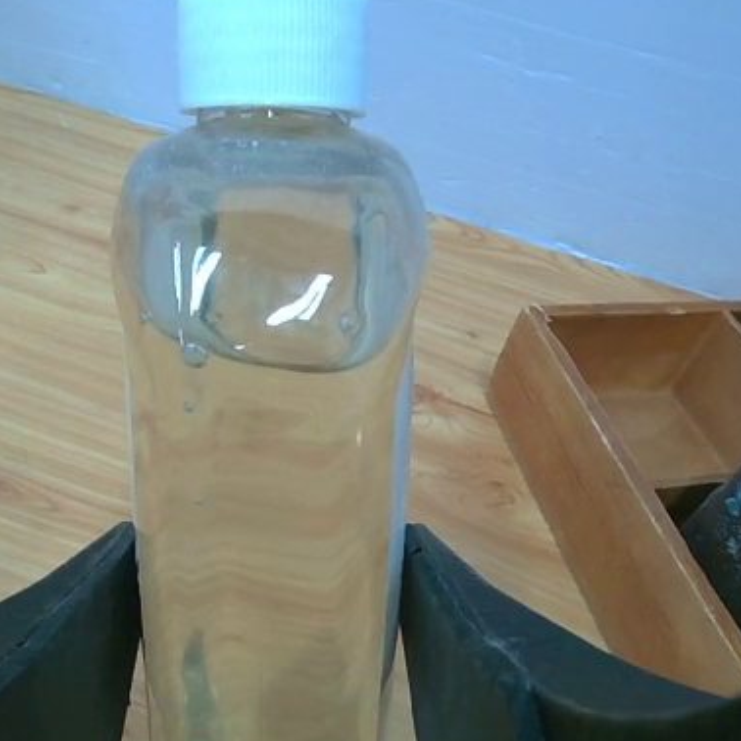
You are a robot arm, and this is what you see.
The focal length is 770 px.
Q1. From the wrist camera, does the wooden tray at pixel column 630, row 408 show up left or right of the gripper?
A1. right

Q2. Estimate how much forward motion is left before the fingertips draw even with the wooden tray at pixel column 630, row 408. Give it in centimetres.
A2. 14.1

